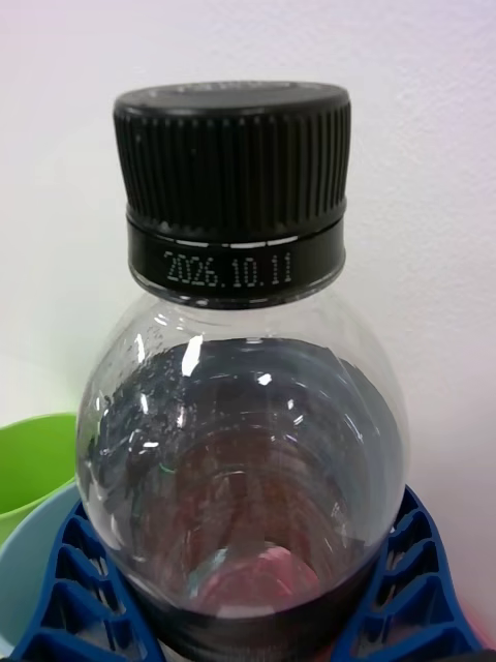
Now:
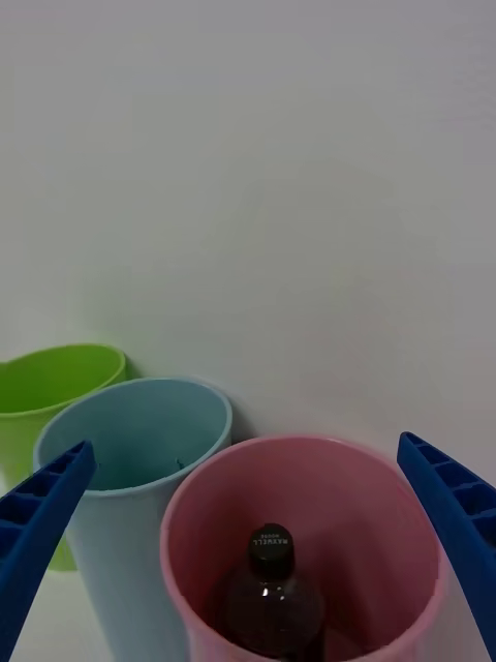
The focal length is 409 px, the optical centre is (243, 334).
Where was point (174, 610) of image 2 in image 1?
out of view
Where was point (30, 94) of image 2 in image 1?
out of view
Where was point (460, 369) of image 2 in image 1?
out of view
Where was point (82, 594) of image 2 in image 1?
out of view
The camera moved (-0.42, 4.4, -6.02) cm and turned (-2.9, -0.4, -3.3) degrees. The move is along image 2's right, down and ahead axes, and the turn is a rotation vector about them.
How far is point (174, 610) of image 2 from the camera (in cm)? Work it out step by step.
In image 1: out of view, so can't triangulate
Depth by eye ≈ 33.7 cm
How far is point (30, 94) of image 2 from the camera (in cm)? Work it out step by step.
In image 1: out of view, so can't triangulate
Depth by eye ≈ 44.3 cm
